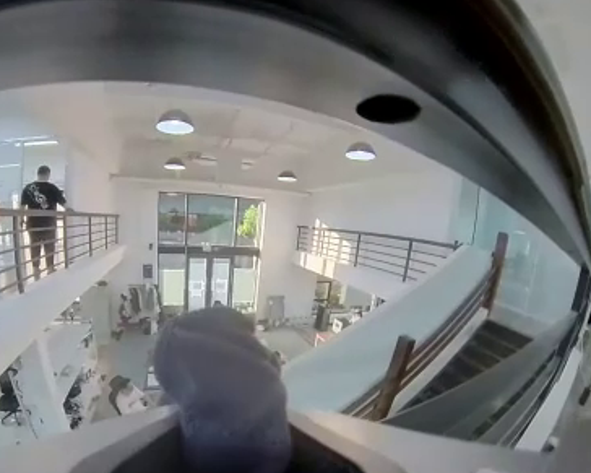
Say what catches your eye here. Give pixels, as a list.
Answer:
- cloth (223,425)

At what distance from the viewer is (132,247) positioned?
479.4cm

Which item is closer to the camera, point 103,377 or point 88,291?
point 103,377

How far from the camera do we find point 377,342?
1834mm

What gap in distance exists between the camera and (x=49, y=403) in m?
1.12

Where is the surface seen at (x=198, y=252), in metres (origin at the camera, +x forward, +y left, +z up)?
(5.752, 2.370, -0.351)

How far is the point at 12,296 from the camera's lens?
1034 mm

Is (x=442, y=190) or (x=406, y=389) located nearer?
(x=406, y=389)

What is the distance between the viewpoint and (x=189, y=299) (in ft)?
18.52

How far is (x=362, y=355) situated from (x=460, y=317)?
55.32 inches

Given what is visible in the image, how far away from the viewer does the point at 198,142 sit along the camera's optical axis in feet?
17.09

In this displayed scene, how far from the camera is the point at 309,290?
7166 millimetres

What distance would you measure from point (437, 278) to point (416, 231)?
1.83 meters

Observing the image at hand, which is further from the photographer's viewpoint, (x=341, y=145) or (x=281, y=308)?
(x=281, y=308)

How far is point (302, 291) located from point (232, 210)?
9.975 ft

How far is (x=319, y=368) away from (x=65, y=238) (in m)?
2.99

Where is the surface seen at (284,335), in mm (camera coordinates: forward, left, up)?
(6072, 209, -2569)

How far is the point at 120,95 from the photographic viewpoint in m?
3.07
